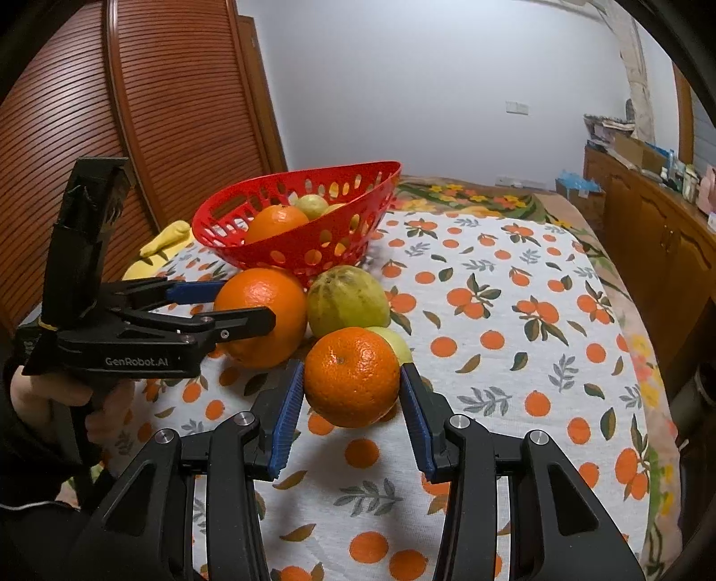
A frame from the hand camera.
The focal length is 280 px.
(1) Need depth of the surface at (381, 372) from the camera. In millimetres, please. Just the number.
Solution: 108
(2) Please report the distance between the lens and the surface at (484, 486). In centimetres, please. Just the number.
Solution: 5.0
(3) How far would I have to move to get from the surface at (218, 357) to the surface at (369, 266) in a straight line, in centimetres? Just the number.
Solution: 18.8
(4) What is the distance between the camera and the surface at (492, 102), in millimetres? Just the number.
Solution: 1410
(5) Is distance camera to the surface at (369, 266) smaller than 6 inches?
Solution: No.
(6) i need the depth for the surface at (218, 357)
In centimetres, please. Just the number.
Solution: 23.5
